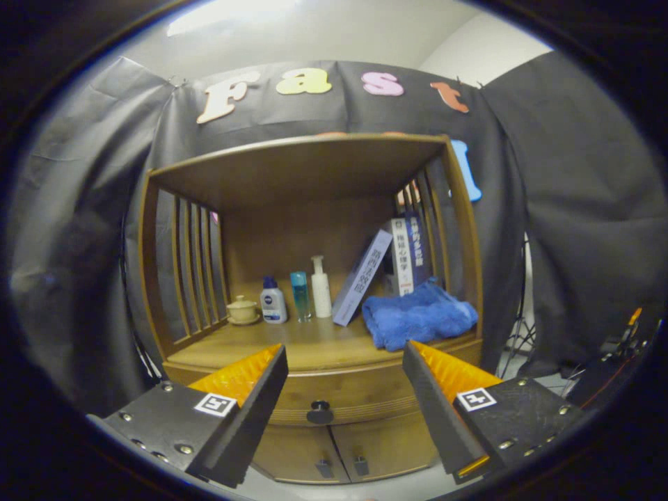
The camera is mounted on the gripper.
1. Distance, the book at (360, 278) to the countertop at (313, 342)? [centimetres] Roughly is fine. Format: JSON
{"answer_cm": 19}
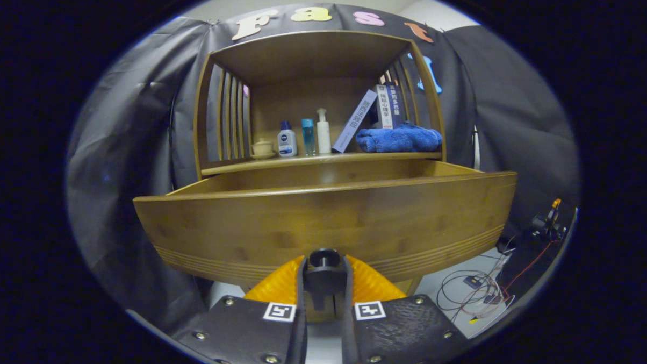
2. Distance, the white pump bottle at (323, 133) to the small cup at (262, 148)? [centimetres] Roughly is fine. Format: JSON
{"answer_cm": 23}
